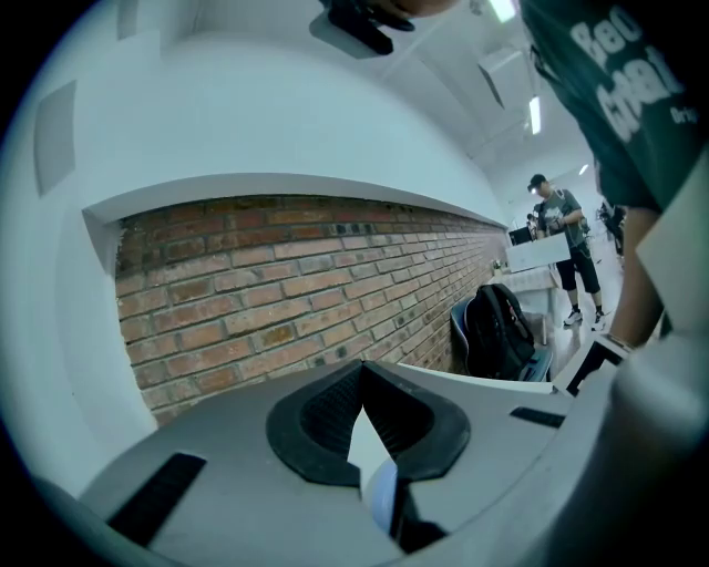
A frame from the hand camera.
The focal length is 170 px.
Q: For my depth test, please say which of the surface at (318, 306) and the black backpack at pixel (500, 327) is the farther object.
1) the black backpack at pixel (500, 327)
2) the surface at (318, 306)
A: 1
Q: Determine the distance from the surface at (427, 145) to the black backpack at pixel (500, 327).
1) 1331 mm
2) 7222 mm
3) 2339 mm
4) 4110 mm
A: 1
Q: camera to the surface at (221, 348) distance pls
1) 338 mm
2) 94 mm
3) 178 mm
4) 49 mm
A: 1
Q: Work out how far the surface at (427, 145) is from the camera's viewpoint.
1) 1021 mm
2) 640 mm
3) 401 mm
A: 1
